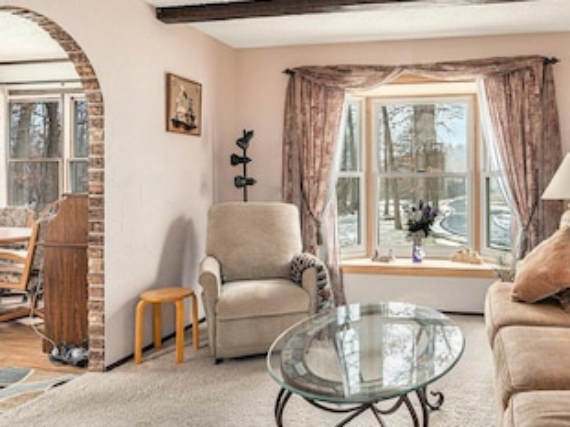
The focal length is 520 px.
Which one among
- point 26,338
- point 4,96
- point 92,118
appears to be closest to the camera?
point 92,118

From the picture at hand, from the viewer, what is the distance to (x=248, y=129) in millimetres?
4821

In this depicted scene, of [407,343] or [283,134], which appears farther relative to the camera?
[283,134]

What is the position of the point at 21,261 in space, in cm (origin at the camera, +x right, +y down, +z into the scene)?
(-201, 36, 454)

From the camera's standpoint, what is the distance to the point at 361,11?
3.50m

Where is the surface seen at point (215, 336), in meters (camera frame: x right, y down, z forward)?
(-0.40, 0.76, 3.40)

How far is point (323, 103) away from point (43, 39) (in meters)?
2.57

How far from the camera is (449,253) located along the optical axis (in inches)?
178

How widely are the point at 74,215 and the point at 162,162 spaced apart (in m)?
0.68

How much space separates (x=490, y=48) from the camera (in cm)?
397

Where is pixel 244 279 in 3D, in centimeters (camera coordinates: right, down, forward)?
(-26, 47, 386)

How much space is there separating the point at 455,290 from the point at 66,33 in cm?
329

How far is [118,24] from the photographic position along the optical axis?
3496mm

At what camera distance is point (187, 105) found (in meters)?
4.20

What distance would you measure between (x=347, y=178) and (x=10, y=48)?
11.1ft

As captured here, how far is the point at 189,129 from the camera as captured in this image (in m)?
4.24

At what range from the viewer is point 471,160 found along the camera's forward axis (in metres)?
4.38

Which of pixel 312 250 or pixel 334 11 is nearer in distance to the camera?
pixel 334 11

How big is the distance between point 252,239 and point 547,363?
8.16 ft

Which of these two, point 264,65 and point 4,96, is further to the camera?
point 4,96

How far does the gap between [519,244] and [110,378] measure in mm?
3029

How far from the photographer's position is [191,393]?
297 centimetres

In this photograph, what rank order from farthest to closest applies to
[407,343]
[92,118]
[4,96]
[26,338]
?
[4,96], [26,338], [92,118], [407,343]
